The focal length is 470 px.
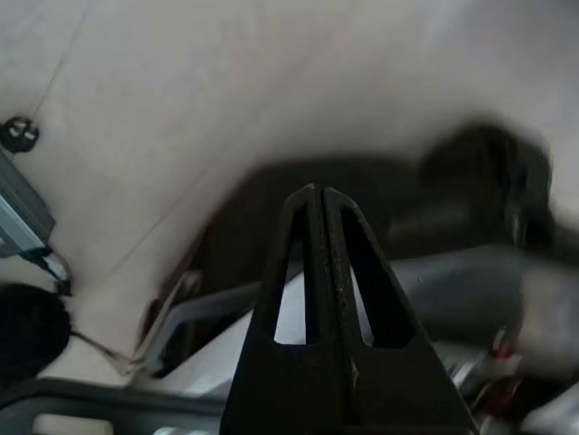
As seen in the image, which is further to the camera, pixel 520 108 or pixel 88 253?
pixel 88 253

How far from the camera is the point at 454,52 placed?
50.1 centimetres

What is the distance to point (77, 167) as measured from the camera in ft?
1.998

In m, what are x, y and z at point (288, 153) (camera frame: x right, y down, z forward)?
(-0.002, -0.080, 0.597)

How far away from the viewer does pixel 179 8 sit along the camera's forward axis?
0.464 m

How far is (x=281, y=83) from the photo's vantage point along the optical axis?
20.68 inches

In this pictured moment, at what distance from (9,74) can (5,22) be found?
61 millimetres

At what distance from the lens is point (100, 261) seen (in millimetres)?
749

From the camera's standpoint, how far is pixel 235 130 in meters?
0.570

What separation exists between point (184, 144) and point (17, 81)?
19.6 centimetres

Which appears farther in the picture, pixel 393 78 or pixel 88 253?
pixel 88 253

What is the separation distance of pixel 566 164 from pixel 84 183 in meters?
0.636

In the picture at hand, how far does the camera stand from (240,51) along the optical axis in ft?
1.632

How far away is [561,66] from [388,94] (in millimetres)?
185

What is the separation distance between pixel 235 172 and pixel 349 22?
0.776 feet

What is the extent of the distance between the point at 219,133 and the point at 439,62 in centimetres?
26.2

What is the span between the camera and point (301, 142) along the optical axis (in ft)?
1.916

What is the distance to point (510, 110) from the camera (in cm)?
55.5

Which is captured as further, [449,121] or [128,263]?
[128,263]

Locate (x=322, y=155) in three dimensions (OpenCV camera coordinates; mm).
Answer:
(41, -79, 599)

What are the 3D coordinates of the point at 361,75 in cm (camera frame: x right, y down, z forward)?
(7.8, -15.5, 51.9)
